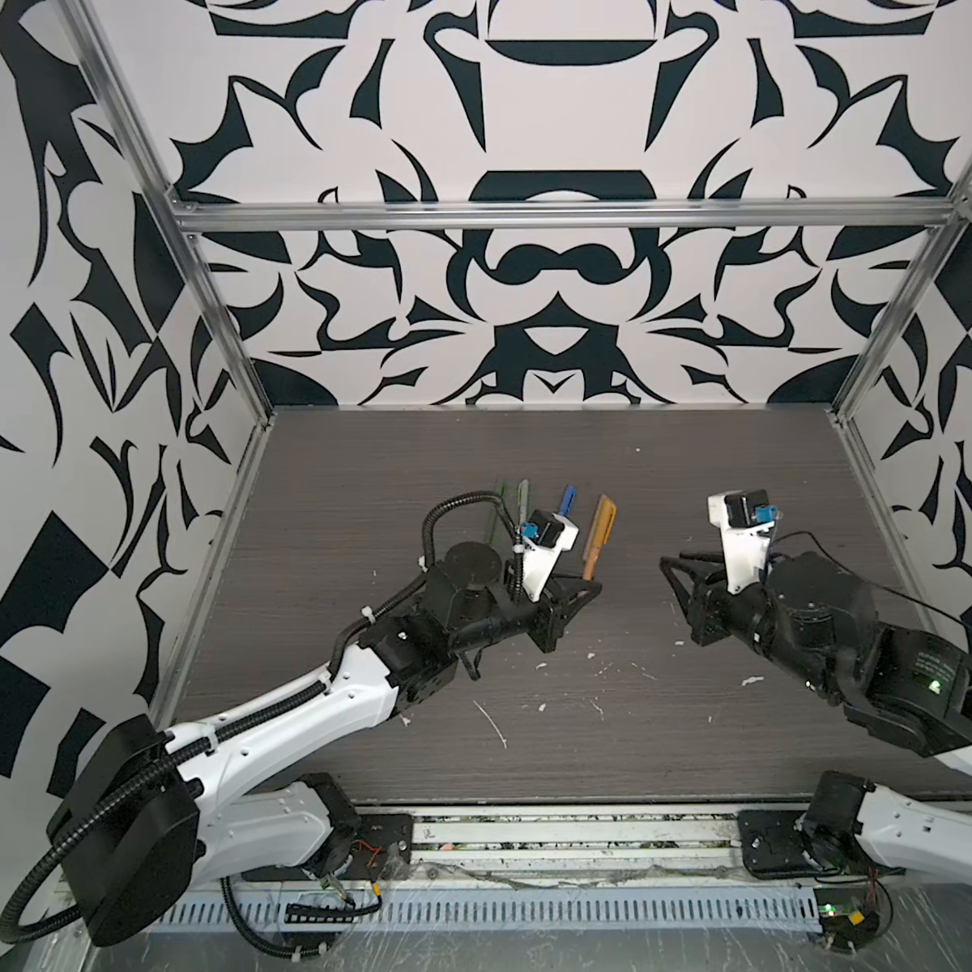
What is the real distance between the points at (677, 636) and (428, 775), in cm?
41.3
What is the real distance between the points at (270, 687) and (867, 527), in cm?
99.1
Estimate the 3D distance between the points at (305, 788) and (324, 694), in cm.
21.2
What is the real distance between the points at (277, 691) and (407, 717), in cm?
39.4
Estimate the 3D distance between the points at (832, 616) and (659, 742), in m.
0.462
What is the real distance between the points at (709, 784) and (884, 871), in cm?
21.9
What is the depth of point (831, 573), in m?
0.464
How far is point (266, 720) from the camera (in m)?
0.467
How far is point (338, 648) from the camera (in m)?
0.553
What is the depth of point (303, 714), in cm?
48.9
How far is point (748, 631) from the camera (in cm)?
54.8
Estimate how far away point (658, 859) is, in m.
0.743
